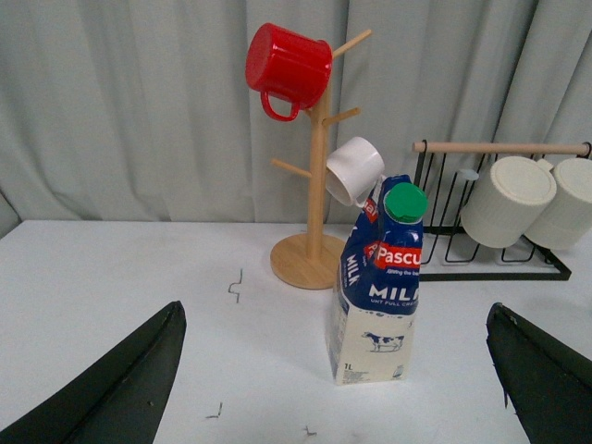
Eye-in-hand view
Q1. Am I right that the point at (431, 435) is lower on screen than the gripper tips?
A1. Yes.

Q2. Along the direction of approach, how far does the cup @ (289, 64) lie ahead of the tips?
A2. Estimated 31.1 centimeters.

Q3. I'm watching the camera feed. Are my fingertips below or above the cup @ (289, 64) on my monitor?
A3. In the camera image, the fingertips are below the cup @ (289, 64).

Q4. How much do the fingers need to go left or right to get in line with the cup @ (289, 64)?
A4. Maybe 1.5 centimeters left.

